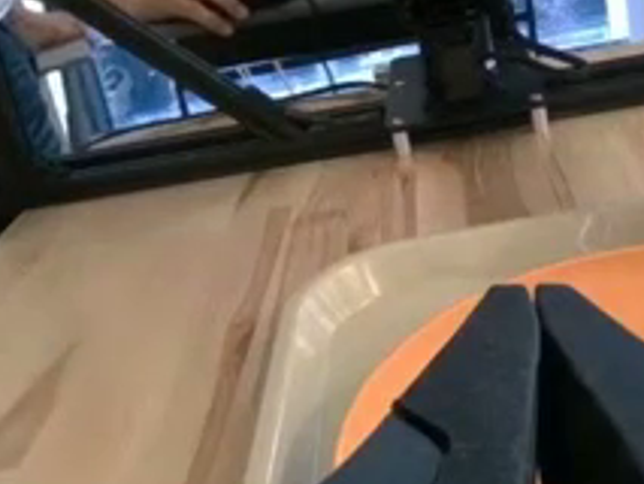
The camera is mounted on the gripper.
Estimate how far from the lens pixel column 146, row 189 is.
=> 0.791 metres.
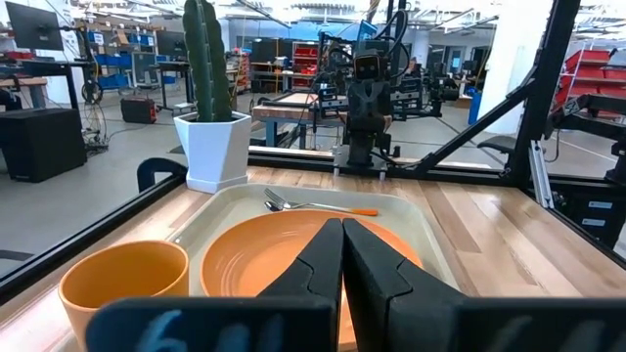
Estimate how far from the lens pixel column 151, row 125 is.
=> 5.187 metres.
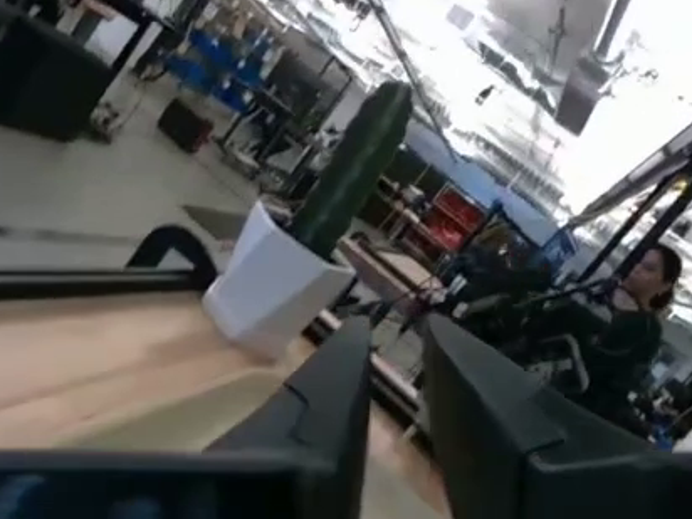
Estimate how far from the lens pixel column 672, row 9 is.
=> 3.211 metres.
